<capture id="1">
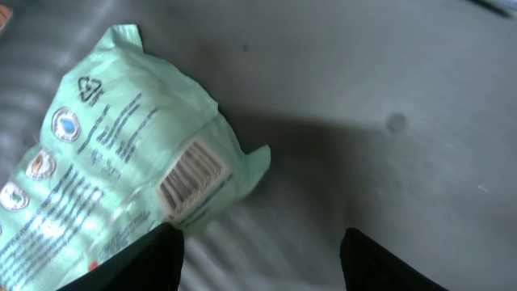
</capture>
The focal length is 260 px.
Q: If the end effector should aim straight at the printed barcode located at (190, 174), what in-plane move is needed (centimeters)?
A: left by 2.3cm / up by 2.4cm
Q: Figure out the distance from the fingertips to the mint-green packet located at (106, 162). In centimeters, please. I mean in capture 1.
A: 6.1cm
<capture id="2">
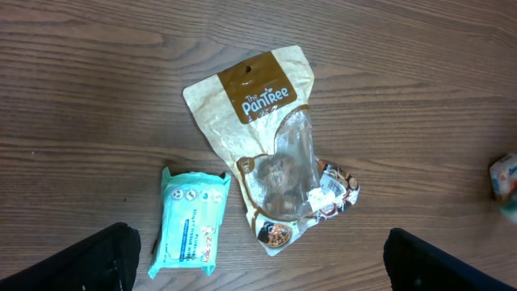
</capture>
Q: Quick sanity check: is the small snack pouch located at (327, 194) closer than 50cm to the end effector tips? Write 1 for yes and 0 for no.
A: 1
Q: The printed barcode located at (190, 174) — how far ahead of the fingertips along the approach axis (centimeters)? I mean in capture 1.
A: 0.6cm
